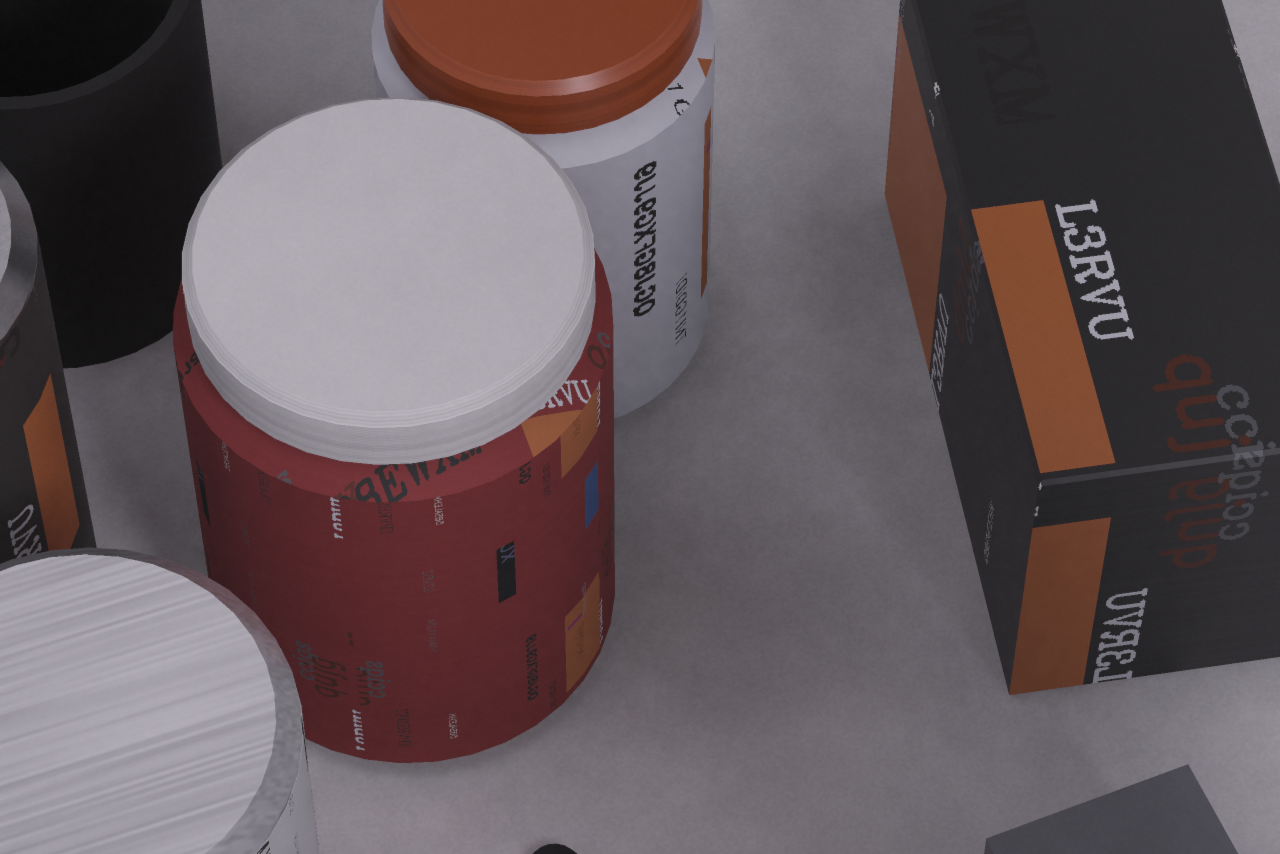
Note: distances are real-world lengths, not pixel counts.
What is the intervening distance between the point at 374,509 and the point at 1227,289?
16.7 cm

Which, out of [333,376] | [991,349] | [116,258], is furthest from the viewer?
[116,258]

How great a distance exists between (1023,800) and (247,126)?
0.740 ft

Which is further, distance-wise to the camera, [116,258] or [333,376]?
[116,258]

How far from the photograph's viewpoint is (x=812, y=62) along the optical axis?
914 mm

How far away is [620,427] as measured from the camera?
2.820 ft

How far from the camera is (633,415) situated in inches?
33.91

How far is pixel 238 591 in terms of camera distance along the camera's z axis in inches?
30.89

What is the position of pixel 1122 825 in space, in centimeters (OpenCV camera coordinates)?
(8.6, 7.1, 76.3)

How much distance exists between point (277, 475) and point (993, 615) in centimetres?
16.2

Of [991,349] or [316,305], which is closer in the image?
[316,305]

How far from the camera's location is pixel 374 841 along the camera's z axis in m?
0.805

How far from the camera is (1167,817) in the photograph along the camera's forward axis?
764mm

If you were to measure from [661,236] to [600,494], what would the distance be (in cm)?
6.1

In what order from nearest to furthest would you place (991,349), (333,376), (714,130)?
(333,376), (991,349), (714,130)

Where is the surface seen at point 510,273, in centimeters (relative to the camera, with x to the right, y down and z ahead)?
(-2.2, -2.7, 73.8)

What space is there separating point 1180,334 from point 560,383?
0.396 ft

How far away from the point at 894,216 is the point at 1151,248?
10.0 cm

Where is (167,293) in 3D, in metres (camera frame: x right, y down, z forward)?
(-0.095, -0.027, 0.863)

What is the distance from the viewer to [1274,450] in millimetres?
768

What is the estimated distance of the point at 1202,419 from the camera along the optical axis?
0.771 m

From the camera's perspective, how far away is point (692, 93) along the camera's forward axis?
792 millimetres

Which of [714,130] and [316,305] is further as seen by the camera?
[714,130]
